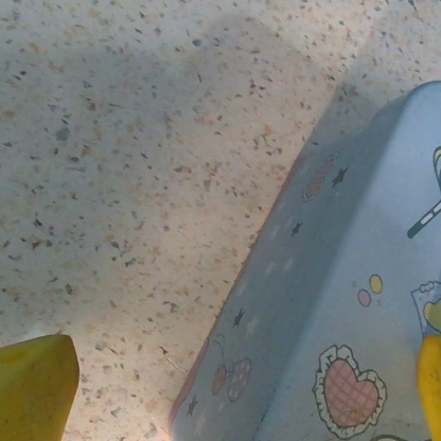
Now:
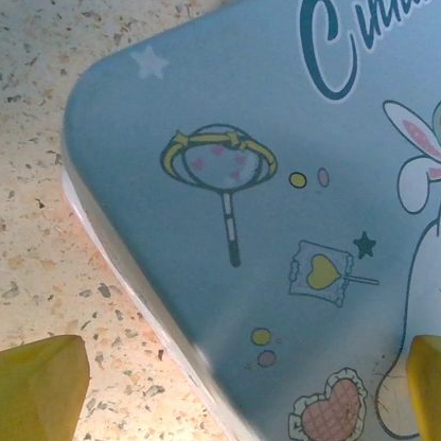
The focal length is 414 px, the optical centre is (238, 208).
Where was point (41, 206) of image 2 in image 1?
[165, 352]
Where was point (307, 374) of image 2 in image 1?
moved
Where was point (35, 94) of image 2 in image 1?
[147, 254]
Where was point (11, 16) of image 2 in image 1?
[118, 189]
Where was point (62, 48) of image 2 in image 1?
[162, 206]
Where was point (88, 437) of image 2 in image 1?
out of view
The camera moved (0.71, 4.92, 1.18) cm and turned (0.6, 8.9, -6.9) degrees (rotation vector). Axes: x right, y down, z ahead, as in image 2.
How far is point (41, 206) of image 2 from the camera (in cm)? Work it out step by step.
Match in image 1: (165, 352)
Lens distortion: small
Without the rotation = (165, 352) rotated by (-0.6, -8.9, 6.9) degrees = (78, 349)
Disparity in y = 349 − 206 = 143 px
Pixels from centre = 349 − 208 = 141 px
Depth = (focal length × move down − pixels from centre × move ahead) / disparity = (414 × 4.92 − 141 × 1.18) / 143 = (2036.88 − 166.38) / 143 = 1870.5 / 143 = 13.1 cm
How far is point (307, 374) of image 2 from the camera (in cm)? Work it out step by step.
Match in image 1: it moved, so can't triangulate
Depth ≈ 8.3 cm
